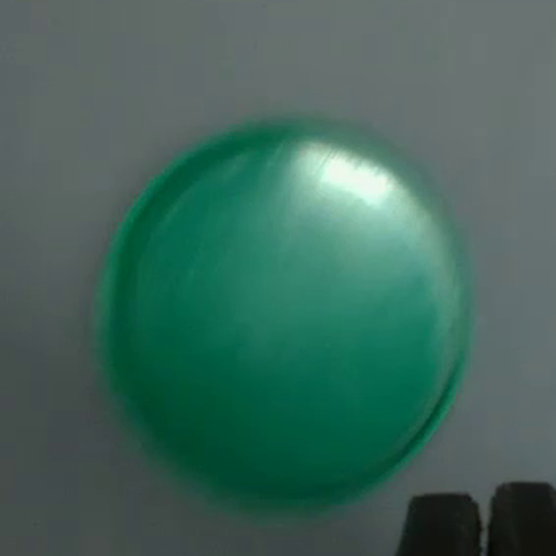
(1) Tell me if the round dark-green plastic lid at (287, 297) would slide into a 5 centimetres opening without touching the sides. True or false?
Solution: False
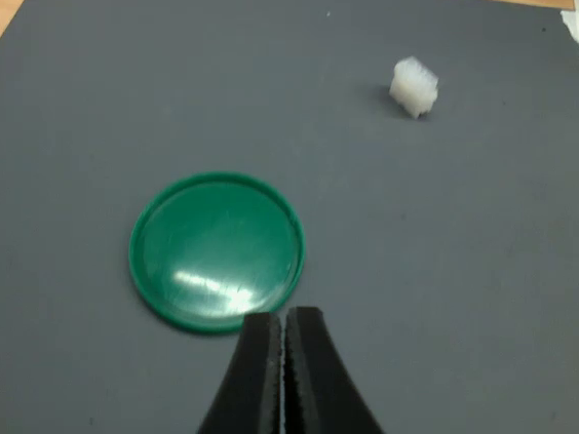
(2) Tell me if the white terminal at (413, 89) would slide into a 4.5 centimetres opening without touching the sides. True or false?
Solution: True
